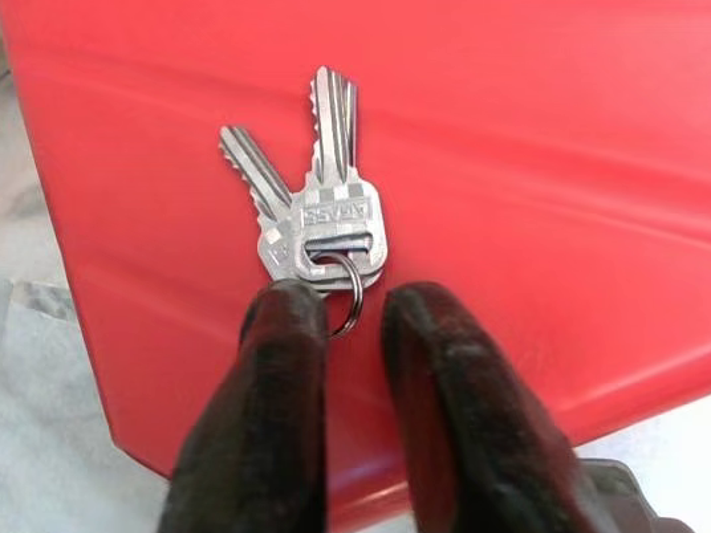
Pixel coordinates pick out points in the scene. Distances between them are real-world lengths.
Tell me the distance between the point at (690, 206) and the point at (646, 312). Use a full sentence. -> The vector from the point at (690, 206) to the point at (646, 312) has a length of 0.9 inches.
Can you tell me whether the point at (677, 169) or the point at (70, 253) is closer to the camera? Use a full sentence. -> Comparing how far the point at (677, 169) and the point at (70, 253) are from the camera, the nearer is the point at (677, 169).
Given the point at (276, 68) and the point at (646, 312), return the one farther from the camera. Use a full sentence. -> Of the point at (276, 68) and the point at (646, 312), the more remote from the camera is the point at (276, 68).
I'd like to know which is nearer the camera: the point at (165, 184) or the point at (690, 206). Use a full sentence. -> In the comparison between the point at (165, 184) and the point at (690, 206), the closer to the camera is the point at (690, 206).
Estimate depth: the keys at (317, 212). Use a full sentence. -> The picture puts the keys at (317, 212) at a depth of 4.5 inches.
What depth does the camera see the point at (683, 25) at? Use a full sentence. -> The range from the camera to the point at (683, 25) is 4.5 inches.
